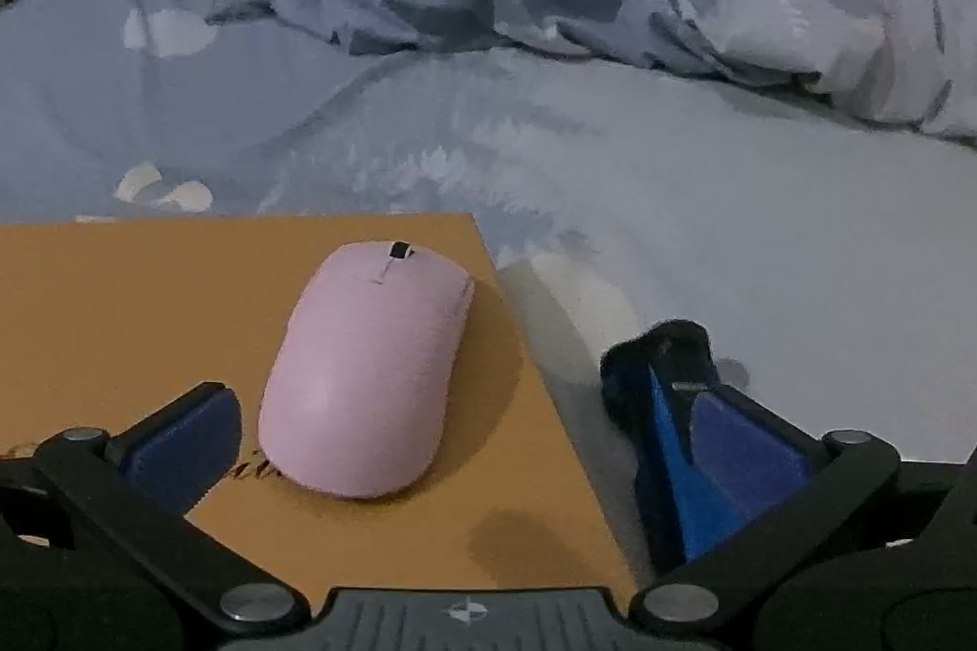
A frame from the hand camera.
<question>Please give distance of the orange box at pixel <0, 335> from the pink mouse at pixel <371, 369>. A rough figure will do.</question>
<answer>Close to 16 cm.</answer>
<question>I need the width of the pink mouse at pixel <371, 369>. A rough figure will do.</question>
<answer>It measures about 6 cm.</answer>
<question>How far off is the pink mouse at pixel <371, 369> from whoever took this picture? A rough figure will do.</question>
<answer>Approximately 22 cm.</answer>
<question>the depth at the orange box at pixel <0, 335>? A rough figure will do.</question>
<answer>The camera is 24 cm from the orange box at pixel <0, 335>.</answer>
